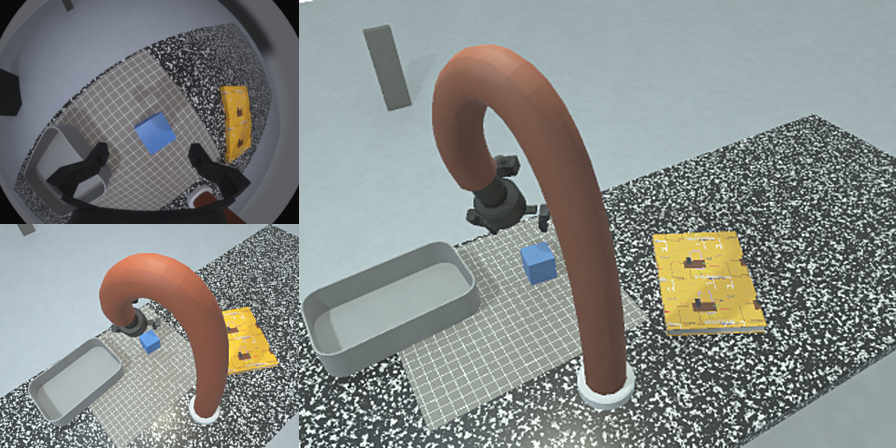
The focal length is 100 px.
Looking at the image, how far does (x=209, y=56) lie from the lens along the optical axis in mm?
257

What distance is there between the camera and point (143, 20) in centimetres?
91.7

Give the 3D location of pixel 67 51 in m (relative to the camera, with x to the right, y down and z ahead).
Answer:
(-0.916, -0.676, 0.754)

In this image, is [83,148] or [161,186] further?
[161,186]

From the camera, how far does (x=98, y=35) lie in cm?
82.0

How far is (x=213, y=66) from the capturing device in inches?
10.10

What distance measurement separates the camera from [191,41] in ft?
0.815

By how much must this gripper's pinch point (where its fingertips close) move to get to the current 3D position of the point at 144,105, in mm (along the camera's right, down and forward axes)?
(-9, -52, 117)

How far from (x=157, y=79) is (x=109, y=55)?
2.857ft

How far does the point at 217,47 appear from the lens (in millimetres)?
270

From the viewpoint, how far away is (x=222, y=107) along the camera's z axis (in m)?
0.253

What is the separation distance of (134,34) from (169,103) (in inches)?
42.11

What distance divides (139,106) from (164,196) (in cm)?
24.7

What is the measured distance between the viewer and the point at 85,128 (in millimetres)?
191

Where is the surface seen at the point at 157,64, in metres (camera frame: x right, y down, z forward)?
(0.019, -0.110, 0.225)

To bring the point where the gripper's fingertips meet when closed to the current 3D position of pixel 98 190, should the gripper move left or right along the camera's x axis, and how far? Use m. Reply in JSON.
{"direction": "left", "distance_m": 0.116}

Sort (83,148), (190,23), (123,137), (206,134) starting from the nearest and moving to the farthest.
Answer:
1. (83,148)
2. (123,137)
3. (206,134)
4. (190,23)

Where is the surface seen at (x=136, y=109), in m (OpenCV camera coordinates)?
(-0.027, -0.005, 0.212)

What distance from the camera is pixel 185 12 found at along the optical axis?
1.050 metres

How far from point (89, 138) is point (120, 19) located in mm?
1383

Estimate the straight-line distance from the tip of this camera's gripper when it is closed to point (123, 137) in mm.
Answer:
120

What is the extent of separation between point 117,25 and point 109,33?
0.554 ft

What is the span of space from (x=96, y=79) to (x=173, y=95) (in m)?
0.178

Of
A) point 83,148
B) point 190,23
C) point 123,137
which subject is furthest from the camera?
point 190,23

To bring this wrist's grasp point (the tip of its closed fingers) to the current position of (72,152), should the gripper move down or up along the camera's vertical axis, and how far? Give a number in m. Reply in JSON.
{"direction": "down", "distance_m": 0.055}

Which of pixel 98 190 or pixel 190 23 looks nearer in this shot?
pixel 98 190
